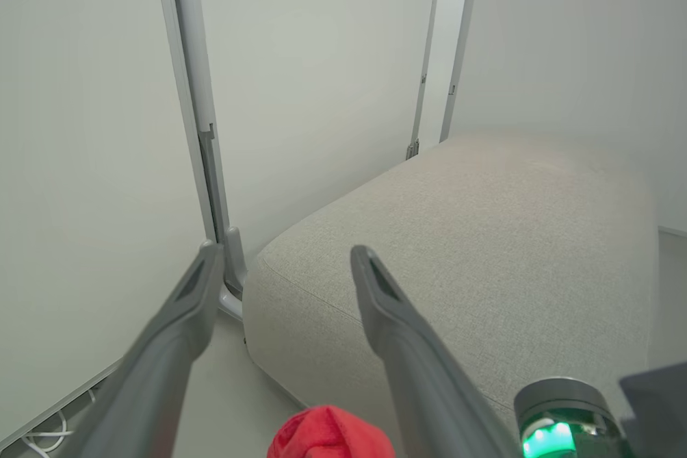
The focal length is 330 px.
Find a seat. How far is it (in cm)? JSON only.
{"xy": [476, 234], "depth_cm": 54.2}
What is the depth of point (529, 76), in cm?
115.7
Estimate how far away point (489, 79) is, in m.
1.251
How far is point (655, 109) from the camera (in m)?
0.962
